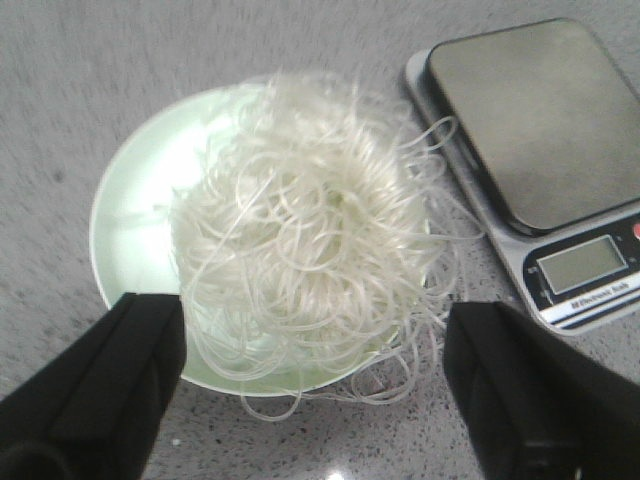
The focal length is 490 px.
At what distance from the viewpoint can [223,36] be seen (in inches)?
13.36

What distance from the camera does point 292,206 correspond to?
0.767 ft

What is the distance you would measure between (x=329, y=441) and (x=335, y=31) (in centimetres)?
27.2

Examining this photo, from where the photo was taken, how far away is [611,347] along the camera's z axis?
11.58 inches

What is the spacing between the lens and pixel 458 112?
30.2 centimetres

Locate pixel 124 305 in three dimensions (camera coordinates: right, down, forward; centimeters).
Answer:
(-4.0, 1.8, 10.0)

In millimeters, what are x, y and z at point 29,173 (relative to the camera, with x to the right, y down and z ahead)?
(-163, -25, 277)

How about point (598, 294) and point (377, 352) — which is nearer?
point (377, 352)

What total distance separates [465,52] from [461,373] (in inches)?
10.80

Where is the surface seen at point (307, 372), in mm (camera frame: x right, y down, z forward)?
(-7, 77, 245)

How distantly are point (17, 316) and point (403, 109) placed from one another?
10.21 inches

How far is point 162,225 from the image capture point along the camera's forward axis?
0.274 metres

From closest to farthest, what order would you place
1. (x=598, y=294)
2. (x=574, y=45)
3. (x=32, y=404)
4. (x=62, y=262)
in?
(x=32, y=404)
(x=62, y=262)
(x=598, y=294)
(x=574, y=45)

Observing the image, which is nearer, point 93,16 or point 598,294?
point 598,294

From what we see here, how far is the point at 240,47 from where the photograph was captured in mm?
338

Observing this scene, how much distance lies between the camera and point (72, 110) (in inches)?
11.67

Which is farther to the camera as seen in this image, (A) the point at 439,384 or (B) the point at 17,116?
(B) the point at 17,116

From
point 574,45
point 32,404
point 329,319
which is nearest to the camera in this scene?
point 32,404

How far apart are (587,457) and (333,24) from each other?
34.0cm

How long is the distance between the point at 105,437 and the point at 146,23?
0.321m

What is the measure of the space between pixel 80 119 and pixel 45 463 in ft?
0.874

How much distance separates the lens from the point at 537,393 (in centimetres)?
8.1

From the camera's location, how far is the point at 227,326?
0.256m
